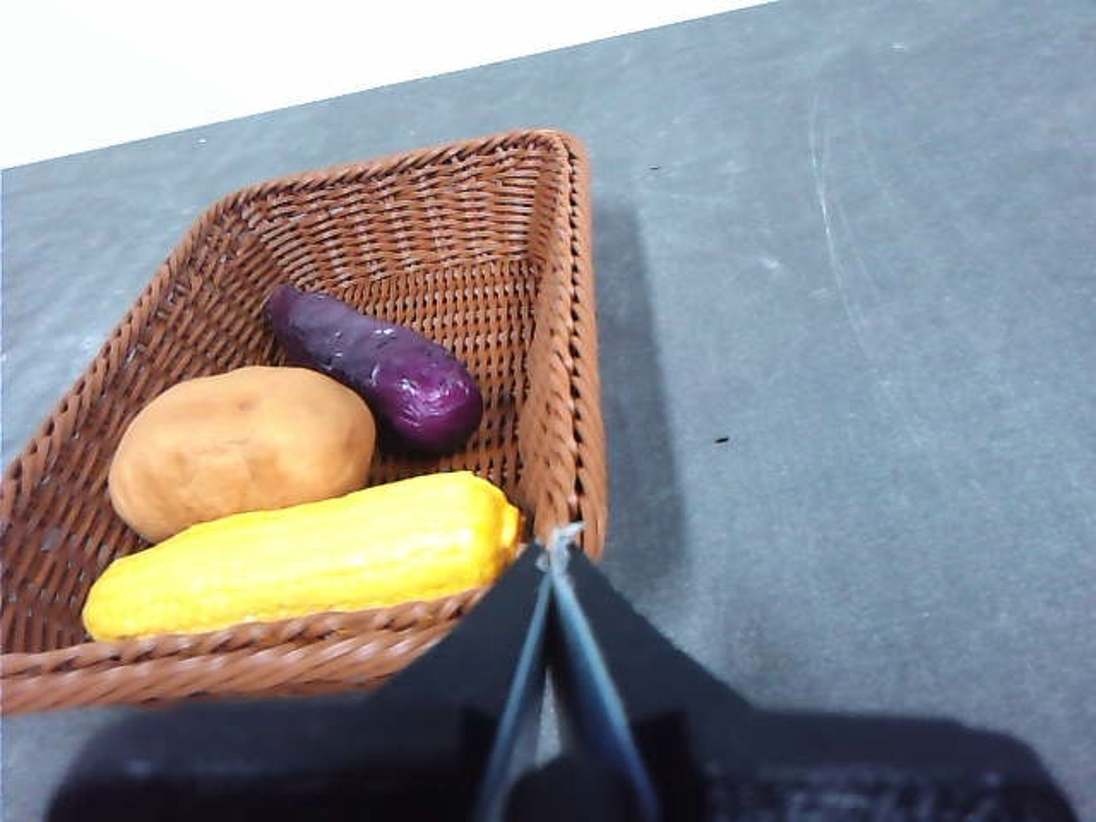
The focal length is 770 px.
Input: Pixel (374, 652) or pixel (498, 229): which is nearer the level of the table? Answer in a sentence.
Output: It's pixel (498, 229).
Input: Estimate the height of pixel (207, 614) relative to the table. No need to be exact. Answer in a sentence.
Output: Its height is 5 centimeters.
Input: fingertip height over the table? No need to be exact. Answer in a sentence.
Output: I'd estimate 10 centimeters.
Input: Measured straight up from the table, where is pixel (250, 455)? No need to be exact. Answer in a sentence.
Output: Its height is 6 centimeters.
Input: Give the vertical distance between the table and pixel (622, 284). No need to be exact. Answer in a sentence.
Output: It's 0 centimeters up.
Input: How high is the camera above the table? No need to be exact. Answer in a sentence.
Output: The camera is at 21 centimeters.
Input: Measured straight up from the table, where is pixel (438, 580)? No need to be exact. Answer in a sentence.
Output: It's 5 centimeters up.
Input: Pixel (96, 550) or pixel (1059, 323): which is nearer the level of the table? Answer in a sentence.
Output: It's pixel (1059, 323).
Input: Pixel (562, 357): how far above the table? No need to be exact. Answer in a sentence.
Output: Its height is 6 centimeters.
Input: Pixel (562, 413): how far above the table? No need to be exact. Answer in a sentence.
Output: It's 6 centimeters up.
